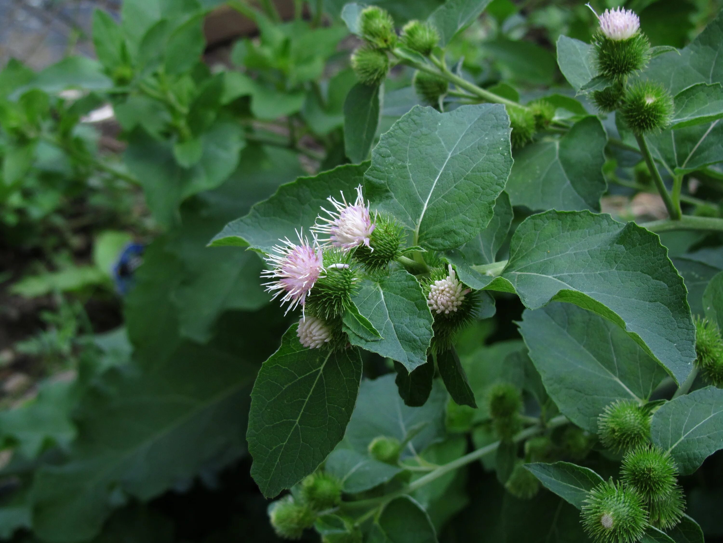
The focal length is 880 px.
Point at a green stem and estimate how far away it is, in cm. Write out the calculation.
Location: (455, 465)
Opposite edges: (344, 506), (565, 417)
Apparent size = sqrt((565 - 344)^2 + (506 - 417)^2) = 238 px
Physical size ≈ 12.7 cm
Distance = focal length * physical size / apparent size = 880 * 12.7 / 238 = 47.0 cm
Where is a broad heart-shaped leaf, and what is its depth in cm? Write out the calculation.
Location: (601, 279)
Opposite edges: (512, 238), (694, 327)
Apparent size = sqrt((694 - 512)^2 + (327 - 238)^2) = 203 px
Physical size ≈ 8.2 cm
Distance = focal length * physical size / apparent size = 880 * 8.2 / 203 = 35.5 cm
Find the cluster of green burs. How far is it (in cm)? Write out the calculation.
Location: (635, 95)
Opposite edges: (601, 30), (654, 130)
Apparent size = sqrt((654 - 601)^2 + (130 - 30)^2) = 113 px
Physical size ≈ 5.0 cm
Distance = focal length * physical size / apparent size = 880 * 5.0 / 113 = 38.9 cm
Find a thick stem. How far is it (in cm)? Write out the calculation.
Location: (657, 178)
Opposite edges: (636, 134), (676, 220)
Apparent size = sqrt((676 - 636)^2 + (220 - 134)^2) = 95 px
Physical size ≈ 4.5 cm
Distance = focal length * physical size / apparent size = 880 * 4.5 / 95 = 41.7 cm
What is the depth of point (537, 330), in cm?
41.4
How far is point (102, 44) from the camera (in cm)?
64.1
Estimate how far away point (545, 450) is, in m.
0.45
